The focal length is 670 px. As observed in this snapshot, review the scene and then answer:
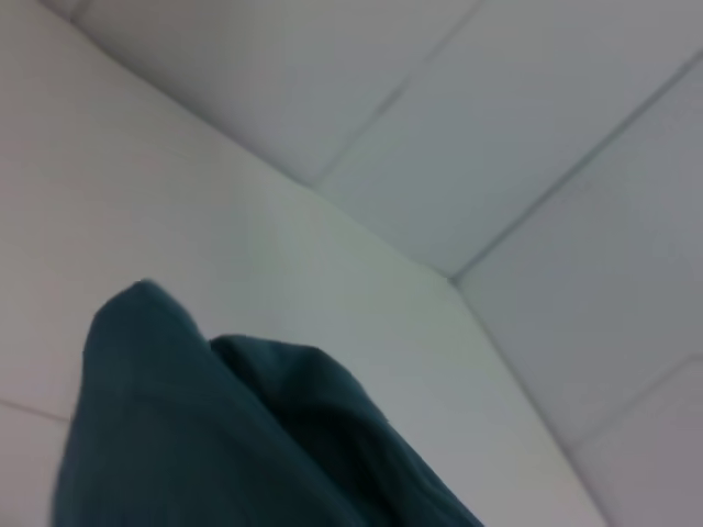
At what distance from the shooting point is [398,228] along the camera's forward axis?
3.700 ft

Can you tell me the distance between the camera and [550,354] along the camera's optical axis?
1068 millimetres

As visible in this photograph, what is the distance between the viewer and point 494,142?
1078 mm

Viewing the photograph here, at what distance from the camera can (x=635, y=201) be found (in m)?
1.07

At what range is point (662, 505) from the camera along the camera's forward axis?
2.869ft

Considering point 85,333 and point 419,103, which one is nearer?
point 85,333

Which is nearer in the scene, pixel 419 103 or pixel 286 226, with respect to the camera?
pixel 286 226

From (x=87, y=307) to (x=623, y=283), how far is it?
837mm

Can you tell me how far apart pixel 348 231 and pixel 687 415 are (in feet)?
1.72

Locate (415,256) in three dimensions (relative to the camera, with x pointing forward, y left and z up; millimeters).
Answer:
(1179, -127, 21)

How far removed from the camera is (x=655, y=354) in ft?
3.14

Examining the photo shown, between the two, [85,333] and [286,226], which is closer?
[85,333]

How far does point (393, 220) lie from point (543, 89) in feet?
1.01

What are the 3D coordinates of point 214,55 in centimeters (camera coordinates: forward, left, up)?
(86.1, 16.5, 27.3)

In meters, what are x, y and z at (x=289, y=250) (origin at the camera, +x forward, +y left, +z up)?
(0.775, 0.063, 0.020)

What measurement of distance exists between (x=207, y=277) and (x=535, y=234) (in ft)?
2.45

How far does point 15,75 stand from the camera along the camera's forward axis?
0.61 m

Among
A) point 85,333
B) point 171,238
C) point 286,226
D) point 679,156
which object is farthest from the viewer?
point 679,156

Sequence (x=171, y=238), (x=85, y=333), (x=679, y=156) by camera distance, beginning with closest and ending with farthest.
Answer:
1. (x=85, y=333)
2. (x=171, y=238)
3. (x=679, y=156)

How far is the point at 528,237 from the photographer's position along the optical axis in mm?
1183

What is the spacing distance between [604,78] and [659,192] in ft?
0.65

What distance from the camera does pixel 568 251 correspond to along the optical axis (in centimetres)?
111.7

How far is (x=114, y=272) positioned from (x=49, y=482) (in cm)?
19.6
